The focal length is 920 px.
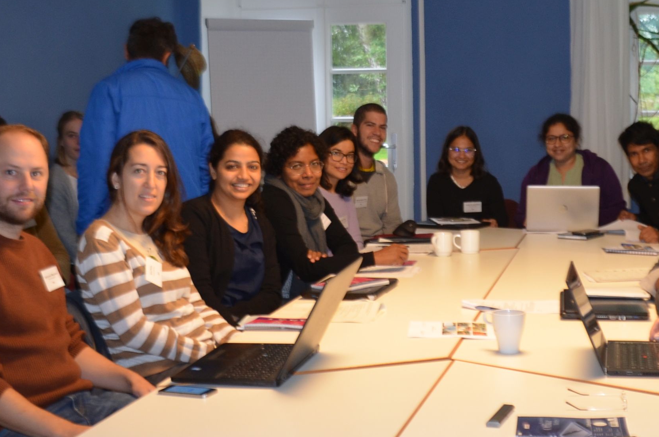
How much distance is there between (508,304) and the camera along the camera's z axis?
10.1 ft

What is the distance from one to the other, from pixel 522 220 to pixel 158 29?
2988mm

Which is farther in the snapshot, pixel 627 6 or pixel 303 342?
pixel 627 6

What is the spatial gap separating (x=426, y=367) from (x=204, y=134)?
80.0 inches

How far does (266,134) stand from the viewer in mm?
6635

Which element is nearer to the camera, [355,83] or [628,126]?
[628,126]

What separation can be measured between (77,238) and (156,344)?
2.44m

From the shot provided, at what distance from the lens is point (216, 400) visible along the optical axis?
85.3 inches

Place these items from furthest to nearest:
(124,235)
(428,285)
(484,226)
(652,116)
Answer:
1. (652,116)
2. (484,226)
3. (428,285)
4. (124,235)

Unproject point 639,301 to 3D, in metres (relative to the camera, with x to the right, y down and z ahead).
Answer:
(1.05, 0.28, 3.04)

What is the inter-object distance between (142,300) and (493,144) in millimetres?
4109

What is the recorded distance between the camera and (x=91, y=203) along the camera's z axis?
3.82m

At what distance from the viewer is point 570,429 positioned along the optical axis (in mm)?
1835

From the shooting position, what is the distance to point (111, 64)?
6.05 meters

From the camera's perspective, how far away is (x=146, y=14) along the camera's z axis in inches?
256

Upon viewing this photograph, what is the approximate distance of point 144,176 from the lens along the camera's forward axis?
2923 millimetres

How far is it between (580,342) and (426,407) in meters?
0.72

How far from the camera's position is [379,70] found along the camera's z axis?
6.88 m

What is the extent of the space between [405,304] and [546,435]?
1.37 meters

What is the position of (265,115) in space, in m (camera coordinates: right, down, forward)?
(-0.45, -0.73, 6.61)

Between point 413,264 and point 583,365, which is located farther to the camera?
point 413,264

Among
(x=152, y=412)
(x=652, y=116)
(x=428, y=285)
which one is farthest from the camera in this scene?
(x=652, y=116)

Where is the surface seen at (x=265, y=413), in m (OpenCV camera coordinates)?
(-0.14, 0.43, 2.05)
